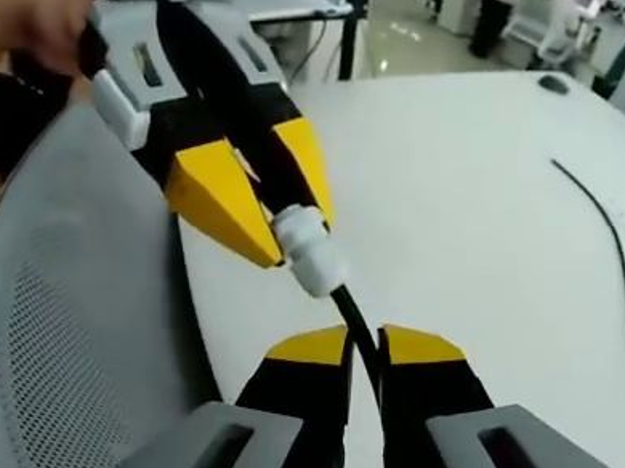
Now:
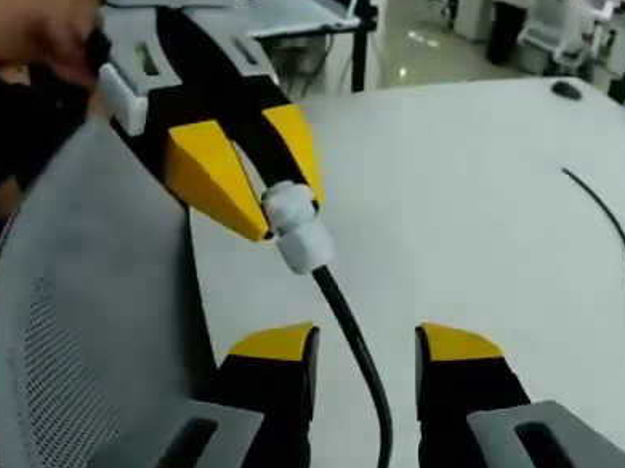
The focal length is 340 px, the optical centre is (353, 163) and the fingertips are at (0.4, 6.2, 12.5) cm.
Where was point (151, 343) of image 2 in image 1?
[141, 346]
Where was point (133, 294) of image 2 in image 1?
[121, 292]
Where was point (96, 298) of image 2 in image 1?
[82, 298]
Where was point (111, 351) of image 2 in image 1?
[100, 356]
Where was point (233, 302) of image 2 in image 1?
[225, 300]
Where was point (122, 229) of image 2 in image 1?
[107, 222]
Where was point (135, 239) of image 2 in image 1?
[120, 232]
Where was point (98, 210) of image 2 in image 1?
[81, 203]
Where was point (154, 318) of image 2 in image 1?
[143, 318]
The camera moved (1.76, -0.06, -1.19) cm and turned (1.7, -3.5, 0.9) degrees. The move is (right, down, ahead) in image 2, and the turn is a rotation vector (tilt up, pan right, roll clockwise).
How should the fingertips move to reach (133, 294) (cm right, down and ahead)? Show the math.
Match in image 1: (121, 292)
Lens distortion: too large to triangulate
Depth by eye ≈ 23.9 cm
Right of the camera ≈ -19.6 cm
Down from the camera ≈ 11.7 cm
From the fingertips = (right, down, depth) - fingertips = (-19.6, 11.7, 23.9) - (0.4, 6.2, 12.5) = (-20.0, 5.5, 11.4) cm
Between the fingers? no
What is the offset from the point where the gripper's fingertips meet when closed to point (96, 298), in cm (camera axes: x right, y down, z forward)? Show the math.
Match in image 1: (82, 298)
Lens distortion: too large to triangulate
Depth by eye ≈ 19.5 cm
Right of the camera ≈ -20.3 cm
Down from the camera ≈ 10.8 cm
From the fingertips = (right, down, depth) - fingertips = (-20.3, 10.8, 19.5) - (0.4, 6.2, 12.5) = (-20.7, 4.6, 7.0) cm
Between the fingers? no
